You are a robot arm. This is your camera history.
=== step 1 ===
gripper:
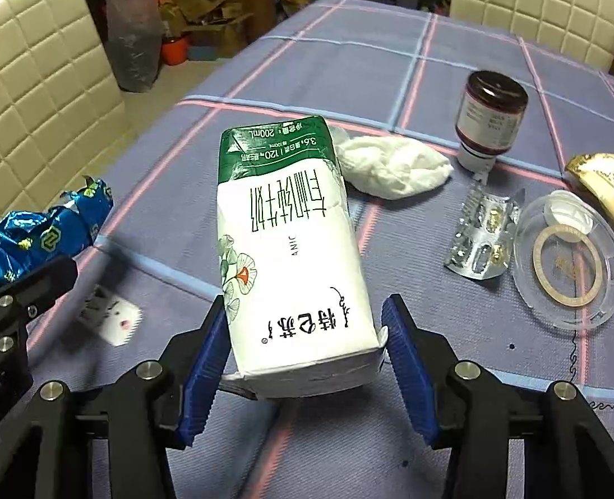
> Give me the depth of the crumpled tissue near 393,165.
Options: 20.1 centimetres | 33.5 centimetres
20.1 centimetres
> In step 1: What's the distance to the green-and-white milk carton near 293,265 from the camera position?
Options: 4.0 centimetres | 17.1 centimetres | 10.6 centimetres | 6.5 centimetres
10.6 centimetres
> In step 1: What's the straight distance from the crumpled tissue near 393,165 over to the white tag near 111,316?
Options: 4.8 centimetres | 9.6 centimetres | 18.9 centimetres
18.9 centimetres
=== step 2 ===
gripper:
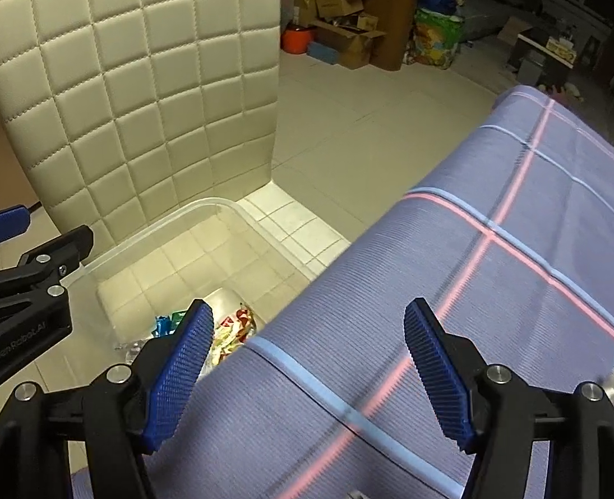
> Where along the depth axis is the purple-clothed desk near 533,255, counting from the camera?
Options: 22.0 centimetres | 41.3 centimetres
22.0 centimetres
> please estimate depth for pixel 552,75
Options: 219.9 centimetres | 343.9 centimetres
219.9 centimetres
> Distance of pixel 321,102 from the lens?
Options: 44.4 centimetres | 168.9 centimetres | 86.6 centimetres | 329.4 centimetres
168.9 centimetres
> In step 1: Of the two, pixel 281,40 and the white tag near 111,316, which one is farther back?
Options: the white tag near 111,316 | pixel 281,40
pixel 281,40
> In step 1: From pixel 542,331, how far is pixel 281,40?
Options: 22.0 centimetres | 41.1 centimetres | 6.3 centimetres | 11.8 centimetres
41.1 centimetres
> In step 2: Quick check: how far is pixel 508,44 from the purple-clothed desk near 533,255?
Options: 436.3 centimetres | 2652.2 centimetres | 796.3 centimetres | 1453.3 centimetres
436.3 centimetres
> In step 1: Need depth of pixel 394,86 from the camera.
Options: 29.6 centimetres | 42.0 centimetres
29.6 centimetres
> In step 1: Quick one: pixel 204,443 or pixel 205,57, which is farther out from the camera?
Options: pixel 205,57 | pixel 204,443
pixel 205,57
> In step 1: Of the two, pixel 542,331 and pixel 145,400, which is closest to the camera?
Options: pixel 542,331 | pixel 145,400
pixel 145,400
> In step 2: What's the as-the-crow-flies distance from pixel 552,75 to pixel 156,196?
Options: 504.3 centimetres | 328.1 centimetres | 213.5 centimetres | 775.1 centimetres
328.1 centimetres
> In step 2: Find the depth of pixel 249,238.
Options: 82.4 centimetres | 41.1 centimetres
41.1 centimetres
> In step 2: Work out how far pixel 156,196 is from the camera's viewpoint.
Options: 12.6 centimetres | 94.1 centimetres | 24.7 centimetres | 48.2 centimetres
48.2 centimetres
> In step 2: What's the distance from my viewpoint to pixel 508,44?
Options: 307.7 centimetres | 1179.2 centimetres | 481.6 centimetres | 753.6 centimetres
307.7 centimetres
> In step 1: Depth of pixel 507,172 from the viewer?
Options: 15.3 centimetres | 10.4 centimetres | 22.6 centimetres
22.6 centimetres
